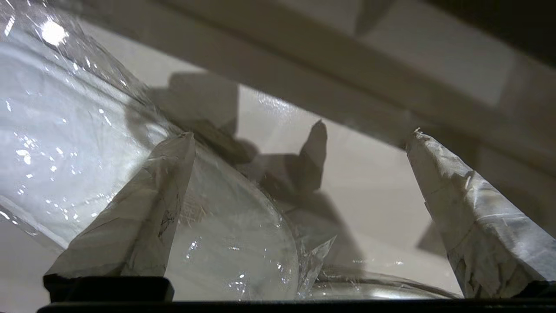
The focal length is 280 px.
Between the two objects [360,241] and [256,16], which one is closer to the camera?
[256,16]

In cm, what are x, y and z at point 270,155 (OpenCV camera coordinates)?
(-0.6, -0.1, 20.4)

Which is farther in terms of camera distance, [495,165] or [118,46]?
[495,165]

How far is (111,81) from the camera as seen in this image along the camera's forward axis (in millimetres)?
165

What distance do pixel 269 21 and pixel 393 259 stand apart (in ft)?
0.721

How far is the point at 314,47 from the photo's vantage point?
0.619ft

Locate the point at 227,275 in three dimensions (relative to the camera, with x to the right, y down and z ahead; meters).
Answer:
(-0.039, 0.089, 0.209)

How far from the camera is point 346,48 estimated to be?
7.60 inches

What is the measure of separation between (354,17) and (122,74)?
154 millimetres

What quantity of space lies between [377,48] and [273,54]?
2.94 inches

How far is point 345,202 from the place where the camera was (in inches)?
8.87

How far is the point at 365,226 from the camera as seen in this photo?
234mm

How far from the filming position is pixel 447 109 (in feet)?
0.716

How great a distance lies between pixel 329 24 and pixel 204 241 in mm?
174

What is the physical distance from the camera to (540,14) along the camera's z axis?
0.208 m

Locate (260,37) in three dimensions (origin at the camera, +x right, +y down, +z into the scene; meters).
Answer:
(-0.012, -0.078, 0.180)

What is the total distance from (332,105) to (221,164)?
9.0cm

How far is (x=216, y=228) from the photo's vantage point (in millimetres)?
198

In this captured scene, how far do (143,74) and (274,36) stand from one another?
0.086 metres

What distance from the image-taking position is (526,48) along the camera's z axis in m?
0.214
